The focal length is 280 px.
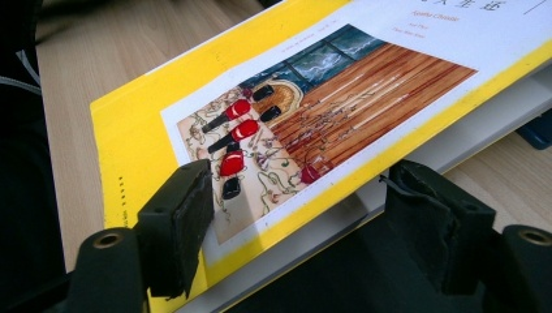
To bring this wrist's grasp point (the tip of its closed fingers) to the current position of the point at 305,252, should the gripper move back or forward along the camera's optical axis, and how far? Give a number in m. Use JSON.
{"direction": "forward", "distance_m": 0.020}

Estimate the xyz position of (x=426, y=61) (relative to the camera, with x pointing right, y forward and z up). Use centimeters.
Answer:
(7.6, 14.1, 4.7)

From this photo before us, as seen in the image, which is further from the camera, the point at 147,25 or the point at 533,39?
the point at 147,25

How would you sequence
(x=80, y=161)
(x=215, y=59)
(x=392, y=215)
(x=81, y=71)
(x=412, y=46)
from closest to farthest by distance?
1. (x=392, y=215)
2. (x=412, y=46)
3. (x=215, y=59)
4. (x=80, y=161)
5. (x=81, y=71)

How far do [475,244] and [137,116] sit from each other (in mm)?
185

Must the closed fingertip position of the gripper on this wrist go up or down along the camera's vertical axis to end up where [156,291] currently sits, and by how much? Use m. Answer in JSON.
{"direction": "down", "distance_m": 0.028}

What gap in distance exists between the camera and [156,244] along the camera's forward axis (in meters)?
0.068

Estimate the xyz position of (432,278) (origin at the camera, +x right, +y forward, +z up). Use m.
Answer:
(0.042, 0.075, -0.032)

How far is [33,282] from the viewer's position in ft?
0.705

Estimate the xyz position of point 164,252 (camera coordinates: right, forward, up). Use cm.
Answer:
(-2.7, 6.8, -2.3)

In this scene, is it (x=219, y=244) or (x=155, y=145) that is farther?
(x=155, y=145)

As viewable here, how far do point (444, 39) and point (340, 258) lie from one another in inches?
5.10

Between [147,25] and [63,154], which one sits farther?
[147,25]

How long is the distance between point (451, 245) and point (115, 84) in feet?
0.933

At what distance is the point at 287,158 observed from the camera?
13.2 cm

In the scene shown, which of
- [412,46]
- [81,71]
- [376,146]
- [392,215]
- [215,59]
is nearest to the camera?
[392,215]

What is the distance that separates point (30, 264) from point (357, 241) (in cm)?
24.9

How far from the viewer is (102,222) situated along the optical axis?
197 millimetres

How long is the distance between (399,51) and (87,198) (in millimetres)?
230

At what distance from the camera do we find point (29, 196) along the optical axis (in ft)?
0.815

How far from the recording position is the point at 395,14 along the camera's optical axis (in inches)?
6.81

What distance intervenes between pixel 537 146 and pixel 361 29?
0.125m

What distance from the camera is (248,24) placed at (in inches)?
8.31

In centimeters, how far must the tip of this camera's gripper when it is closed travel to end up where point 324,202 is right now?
1.6

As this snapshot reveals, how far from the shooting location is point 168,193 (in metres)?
0.077

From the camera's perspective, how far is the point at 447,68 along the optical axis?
135 millimetres

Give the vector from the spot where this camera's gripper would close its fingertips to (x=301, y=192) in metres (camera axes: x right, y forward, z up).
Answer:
(0.002, 0.007, -0.009)
